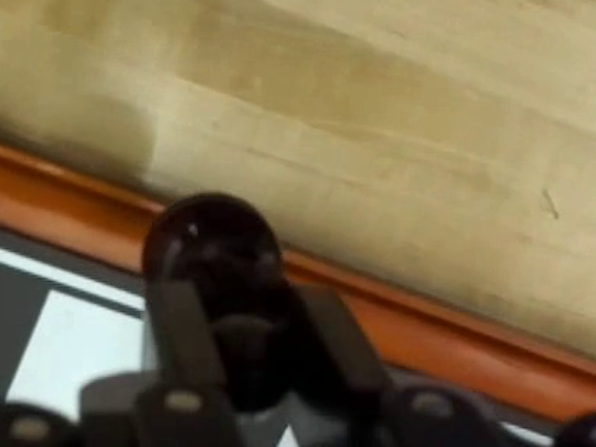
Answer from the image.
Can you tell how much farther the camera is from pixel (x=10, y=166) than from pixel (x=179, y=381)?

12.1 centimetres

How much distance separates the camera from pixel (x=43, y=86)?

26.8 centimetres

From pixel (x=179, y=381), how far is pixel (x=12, y=174)?

13.8 centimetres

Compute the depth of pixel (x=407, y=235) in camera coordinates.

32.1 centimetres

Looking at this photo, what's the depth of pixel (x=401, y=13)?

30.1 centimetres

What is the distance between the camera and pixel (x=12, y=174)?

25.8 centimetres

How much distance separates the camera from pixel (x=453, y=113)?

31.5 centimetres

dist pixel (x=10, y=166) to pixel (x=43, y=86)?

2.4 centimetres

